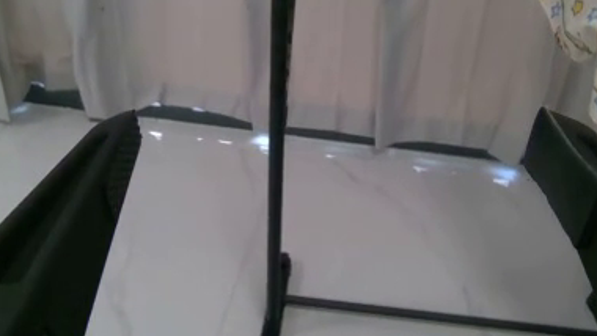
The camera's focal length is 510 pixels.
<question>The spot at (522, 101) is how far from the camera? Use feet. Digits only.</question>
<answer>5.0</answer>
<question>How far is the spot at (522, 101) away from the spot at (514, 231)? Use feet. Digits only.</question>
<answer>1.4</answer>
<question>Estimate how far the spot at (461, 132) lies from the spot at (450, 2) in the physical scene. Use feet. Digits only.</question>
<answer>1.4</answer>
